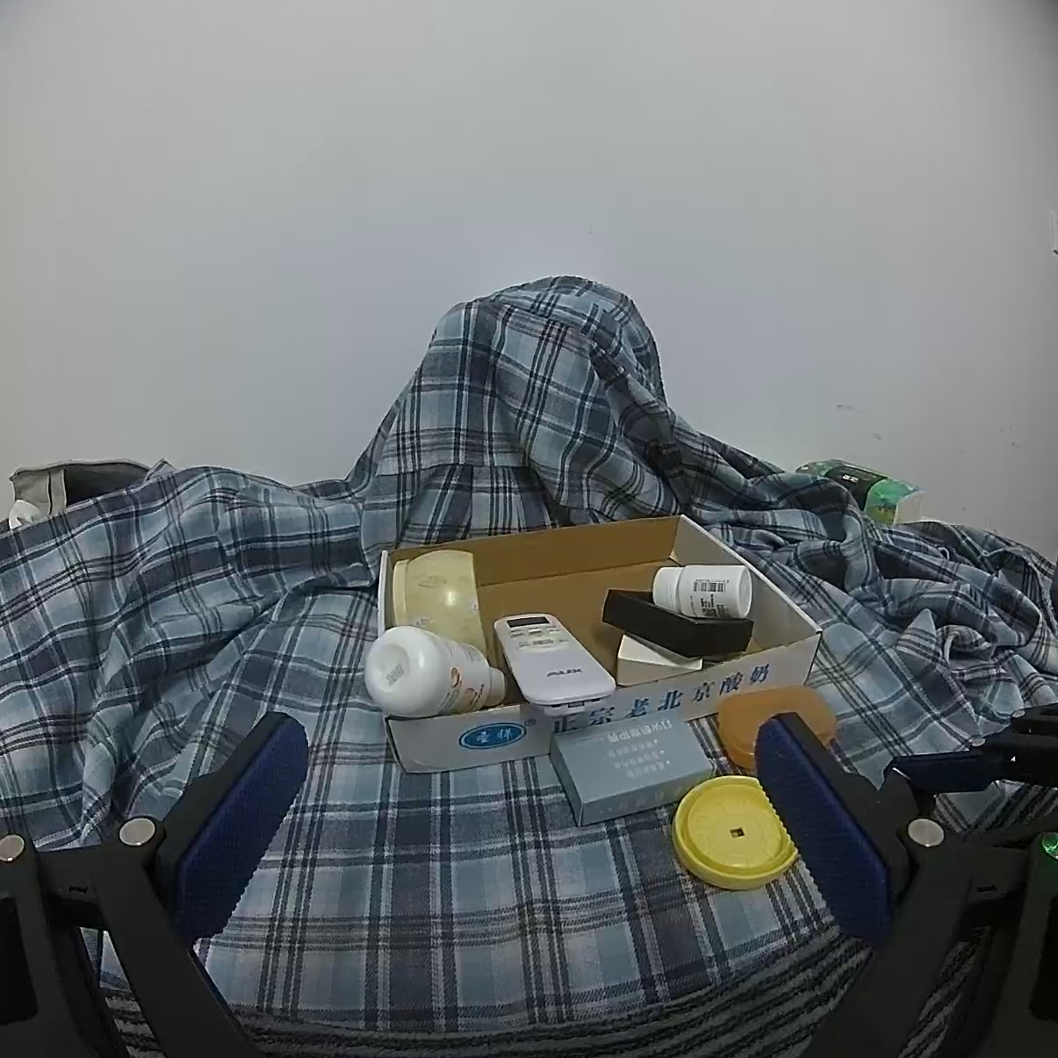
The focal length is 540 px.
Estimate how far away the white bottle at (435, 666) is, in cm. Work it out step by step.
Real size ≈ 3.6 cm
Edge pixels: (435, 633), (435, 716)
Apparent size = 716 - 633 = 83 px
Distance from the camera = focal length × real size / apparent size = 540 × 3.6 / 83 = 23.4 cm
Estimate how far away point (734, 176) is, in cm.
45.8
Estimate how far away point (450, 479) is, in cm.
38.4
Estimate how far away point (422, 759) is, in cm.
24.3
